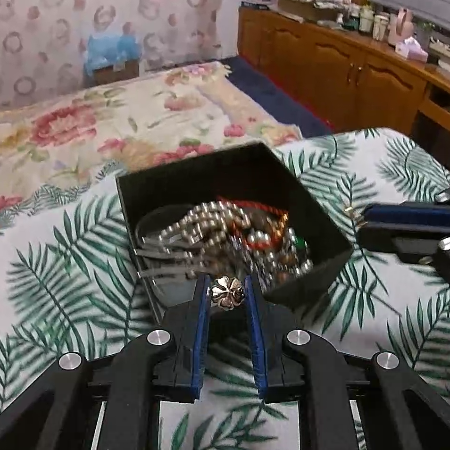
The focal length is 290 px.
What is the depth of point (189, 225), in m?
0.222
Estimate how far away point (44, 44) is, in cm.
132.7
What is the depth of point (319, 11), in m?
1.303
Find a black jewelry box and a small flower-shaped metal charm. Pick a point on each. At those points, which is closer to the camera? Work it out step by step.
Black jewelry box: pixel (248, 172), depth ~ 25.6 cm
Small flower-shaped metal charm: pixel (227, 292), depth ~ 11.9 cm
Compare the depths: 11.9 < 25.6
Answer: small flower-shaped metal charm
